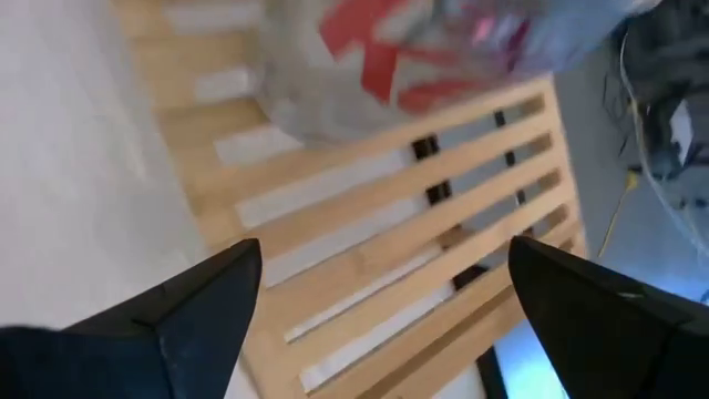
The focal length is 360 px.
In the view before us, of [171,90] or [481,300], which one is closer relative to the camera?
[171,90]

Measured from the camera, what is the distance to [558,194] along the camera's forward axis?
10.23 inches

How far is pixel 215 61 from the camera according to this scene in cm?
14.4

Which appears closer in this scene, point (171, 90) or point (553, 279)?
point (553, 279)

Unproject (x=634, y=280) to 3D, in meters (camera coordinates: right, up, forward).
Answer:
(0.060, -0.017, 0.076)

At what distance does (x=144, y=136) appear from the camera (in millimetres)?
276

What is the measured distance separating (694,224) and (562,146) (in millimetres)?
3030

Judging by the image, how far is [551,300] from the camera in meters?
0.089

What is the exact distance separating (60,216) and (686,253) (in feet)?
11.138

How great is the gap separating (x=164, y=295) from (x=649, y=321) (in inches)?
3.50

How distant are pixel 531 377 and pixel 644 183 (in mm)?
2390

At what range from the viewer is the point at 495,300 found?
225 mm

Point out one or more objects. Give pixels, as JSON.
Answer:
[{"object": "silver can", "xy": [366, 67]}]

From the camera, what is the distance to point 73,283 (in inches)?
9.91

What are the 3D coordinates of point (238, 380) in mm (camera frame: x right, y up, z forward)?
(-97, -154, 305)

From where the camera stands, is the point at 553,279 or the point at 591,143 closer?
the point at 553,279

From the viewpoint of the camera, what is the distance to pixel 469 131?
21.8cm

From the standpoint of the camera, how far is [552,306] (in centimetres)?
8.9
